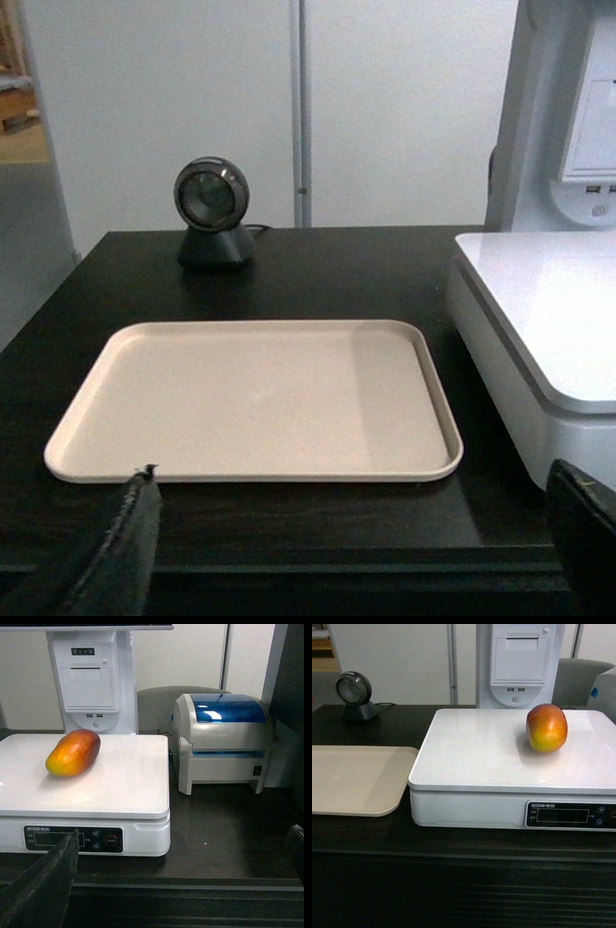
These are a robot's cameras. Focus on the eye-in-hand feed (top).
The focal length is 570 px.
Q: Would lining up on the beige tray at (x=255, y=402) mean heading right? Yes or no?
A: No
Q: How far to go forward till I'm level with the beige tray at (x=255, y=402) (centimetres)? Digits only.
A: 31.8
